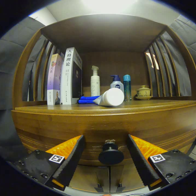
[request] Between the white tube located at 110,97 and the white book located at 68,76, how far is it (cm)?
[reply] 21.2 cm
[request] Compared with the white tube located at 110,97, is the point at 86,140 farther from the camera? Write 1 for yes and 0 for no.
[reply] 0
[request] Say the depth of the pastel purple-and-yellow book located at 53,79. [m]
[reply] 0.307 m
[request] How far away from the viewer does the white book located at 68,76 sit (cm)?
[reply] 30.7 cm
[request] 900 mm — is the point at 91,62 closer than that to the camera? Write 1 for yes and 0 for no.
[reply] 1
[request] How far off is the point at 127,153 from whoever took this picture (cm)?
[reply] 13.3 cm
